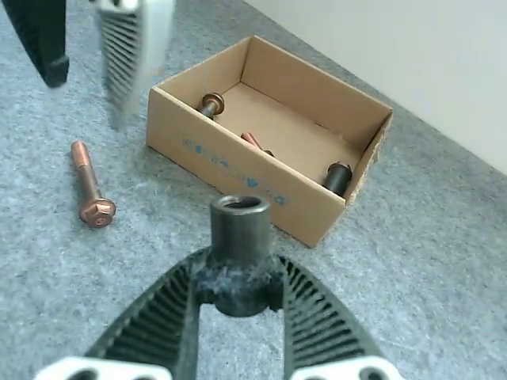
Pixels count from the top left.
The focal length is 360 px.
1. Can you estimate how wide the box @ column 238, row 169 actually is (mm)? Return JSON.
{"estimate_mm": 159}
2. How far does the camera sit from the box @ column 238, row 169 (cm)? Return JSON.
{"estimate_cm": 24.2}
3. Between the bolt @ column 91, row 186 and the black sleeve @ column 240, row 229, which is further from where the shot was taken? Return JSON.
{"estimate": "bolt"}
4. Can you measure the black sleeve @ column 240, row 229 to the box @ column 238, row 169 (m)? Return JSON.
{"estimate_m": 0.142}
